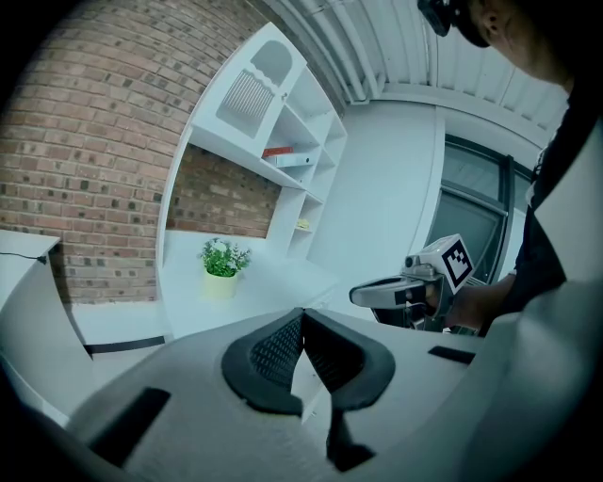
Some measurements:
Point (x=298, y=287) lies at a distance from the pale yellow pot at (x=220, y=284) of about 384 mm.
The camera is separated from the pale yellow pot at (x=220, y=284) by 399 mm.
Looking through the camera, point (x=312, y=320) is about 85 mm away.
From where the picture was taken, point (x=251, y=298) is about 473 mm away.
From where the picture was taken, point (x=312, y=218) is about 1172 mm away.
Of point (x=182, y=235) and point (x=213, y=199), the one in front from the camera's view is point (x=182, y=235).
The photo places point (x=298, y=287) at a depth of 684 mm.
